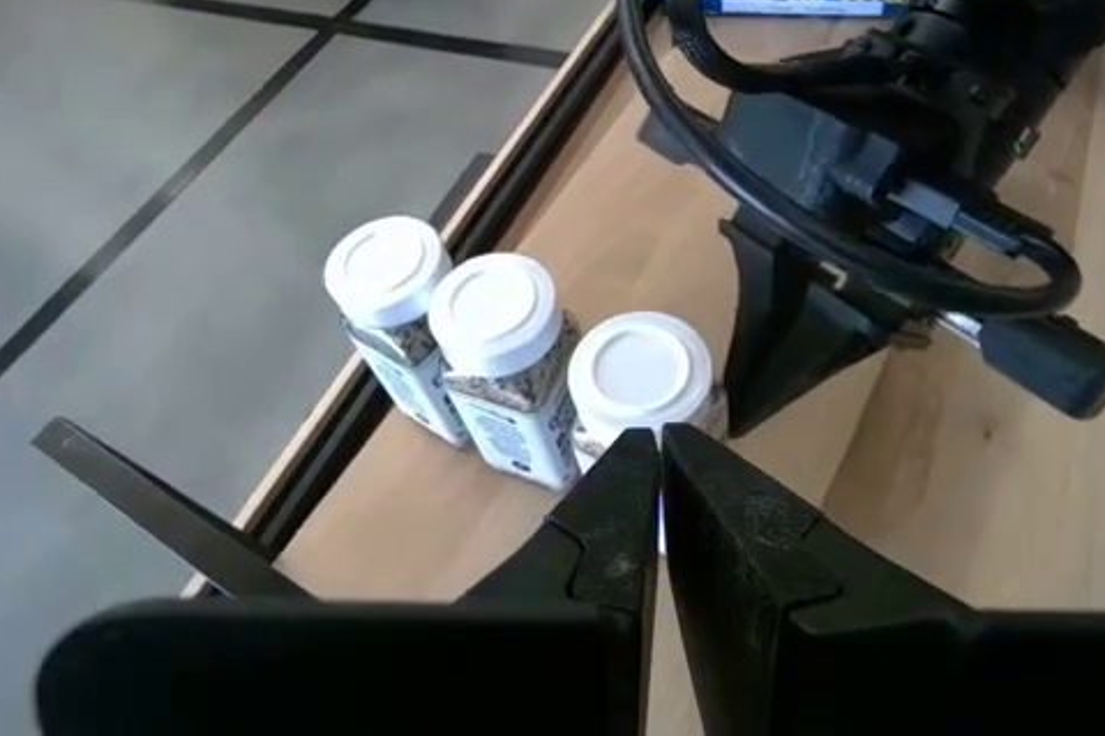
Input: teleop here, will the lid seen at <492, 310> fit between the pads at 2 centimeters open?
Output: no
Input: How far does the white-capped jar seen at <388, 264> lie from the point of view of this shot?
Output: 27.1 centimeters
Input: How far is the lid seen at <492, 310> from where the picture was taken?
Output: 25.2 centimeters
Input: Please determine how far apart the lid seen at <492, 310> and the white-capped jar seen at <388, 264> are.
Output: 4.8 centimeters
